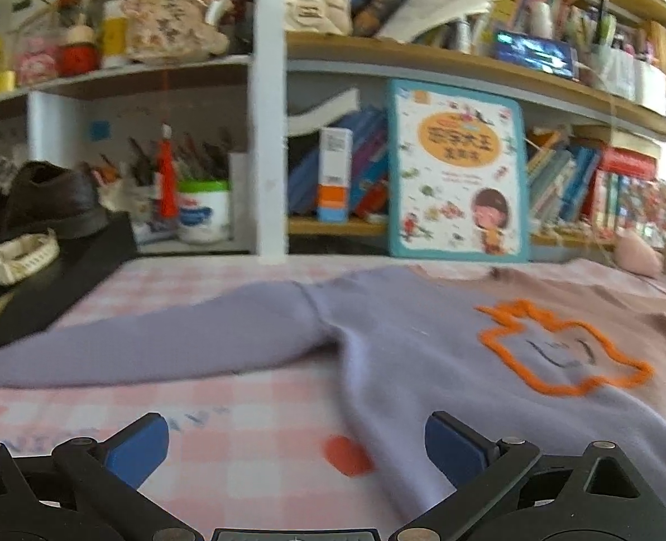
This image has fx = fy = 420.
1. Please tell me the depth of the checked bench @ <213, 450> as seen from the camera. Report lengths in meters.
Roughly 0.200 meters from the viewpoint.
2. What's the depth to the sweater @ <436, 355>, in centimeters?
Roughly 29.6 centimeters.
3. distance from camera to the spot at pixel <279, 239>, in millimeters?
Depth: 600 millimeters.
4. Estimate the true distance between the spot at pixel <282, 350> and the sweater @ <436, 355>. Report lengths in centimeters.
About 11.4 centimeters apart.
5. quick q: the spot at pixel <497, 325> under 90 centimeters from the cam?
yes
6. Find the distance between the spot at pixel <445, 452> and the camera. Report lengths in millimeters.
Approximately 111 millimeters.
